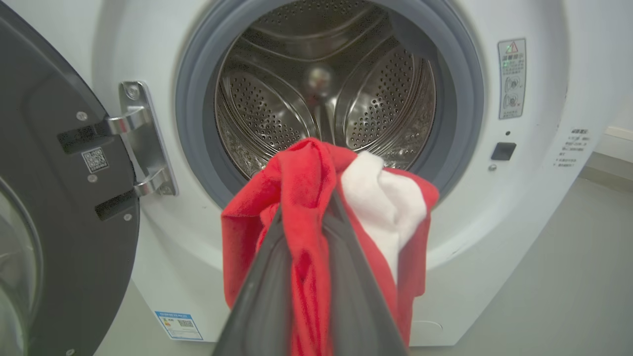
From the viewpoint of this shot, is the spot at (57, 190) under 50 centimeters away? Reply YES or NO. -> YES
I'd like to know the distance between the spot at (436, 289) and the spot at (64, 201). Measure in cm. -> 48.4
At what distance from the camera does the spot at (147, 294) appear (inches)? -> 16.0
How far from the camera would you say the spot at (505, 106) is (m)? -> 0.254
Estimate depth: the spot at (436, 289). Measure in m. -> 0.387
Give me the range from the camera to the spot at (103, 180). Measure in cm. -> 22.7
